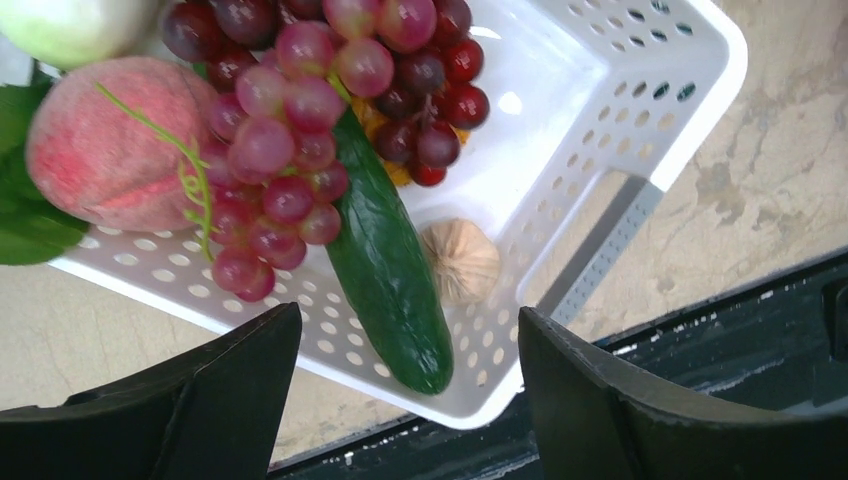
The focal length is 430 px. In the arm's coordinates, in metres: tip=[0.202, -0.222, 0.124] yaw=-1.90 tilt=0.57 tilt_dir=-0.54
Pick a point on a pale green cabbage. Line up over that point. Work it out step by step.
Pale green cabbage: pixel (70, 25)
Going straight down, the gripper lands at: (400, 274)
Error right in the picture: about -0.120 m
Error up in the picture: about 0.097 m
Picture right, in the arm's axes = (cos(yaw), sin(yaw)) = (cos(-1.90), sin(-1.90)) = (-0.323, -0.946)
Picture up, in the arm's axes = (-sin(yaw), cos(yaw)) = (0.946, -0.323)
Move = error right * picture right + error up * picture up = -0.120 * (-0.323, -0.946) + 0.097 * (0.946, -0.323) = (0.131, 0.082) m
New position = tip + move = (0.202, -0.222) + (0.131, 0.082) = (0.333, -0.140) m
Distance to move = sqrt(0.131^2 + 0.082^2) = 0.155 m
Already lined up (within 0.02 m)? 0.155 >= 0.02, so no
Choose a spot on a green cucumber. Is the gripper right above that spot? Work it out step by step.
Green cucumber: pixel (385, 269)
Going straight down, the gripper lands at: (400, 274)
Error right in the picture: about -0.006 m
Error up in the picture: about 0.002 m
Picture right, in the arm's axes = (cos(yaw), sin(yaw)) = (cos(-1.90), sin(-1.90)) = (-0.323, -0.946)
Picture up, in the arm's axes = (-sin(yaw), cos(yaw)) = (0.946, -0.323)
Move = error right * picture right + error up * picture up = -0.006 * (-0.323, -0.946) + 0.002 * (0.946, -0.323) = (0.004, 0.005) m
New position = tip + move = (0.202, -0.222) + (0.004, 0.005) = (0.206, -0.217) m
Distance to move = sqrt(0.004^2 + 0.005^2) = 0.006 m
Lined up (within 0.02 m)? 0.006 < 0.02, so yes
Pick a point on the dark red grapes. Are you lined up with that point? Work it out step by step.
Dark red grapes: pixel (397, 141)
Going straight down, the gripper lands at: (400, 274)
Error right in the picture: about 0.001 m
Error up in the picture: about 0.054 m
Picture right, in the arm's axes = (cos(yaw), sin(yaw)) = (cos(-1.90), sin(-1.90)) = (-0.323, -0.946)
Picture up, in the arm's axes = (-sin(yaw), cos(yaw)) = (0.946, -0.323)
Move = error right * picture right + error up * picture up = 0.001 * (-0.323, -0.946) + 0.054 * (0.946, -0.323) = (0.051, -0.018) m
New position = tip + move = (0.202, -0.222) + (0.051, -0.018) = (0.253, -0.240) m
Distance to move = sqrt(0.051^2 + (-0.018)^2) = 0.054 m
Lined up (within 0.02 m)? 0.054 >= 0.02, so no
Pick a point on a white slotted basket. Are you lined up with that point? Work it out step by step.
White slotted basket: pixel (639, 100)
Going straight down, the gripper lands at: (400, 274)
Error right in the picture: about 0.120 m
Error up in the picture: about 0.074 m
Picture right, in the arm's axes = (cos(yaw), sin(yaw)) = (cos(-1.90), sin(-1.90)) = (-0.323, -0.946)
Picture up, in the arm's axes = (-sin(yaw), cos(yaw)) = (0.946, -0.323)
Move = error right * picture right + error up * picture up = 0.120 * (-0.323, -0.946) + 0.074 * (0.946, -0.323) = (0.031, -0.137) m
New position = tip + move = (0.202, -0.222) + (0.031, -0.137) = (0.233, -0.359) m
Distance to move = sqrt(0.031^2 + (-0.137)^2) = 0.140 m
Lined up (within 0.02 m)? 0.140 >= 0.02, so no
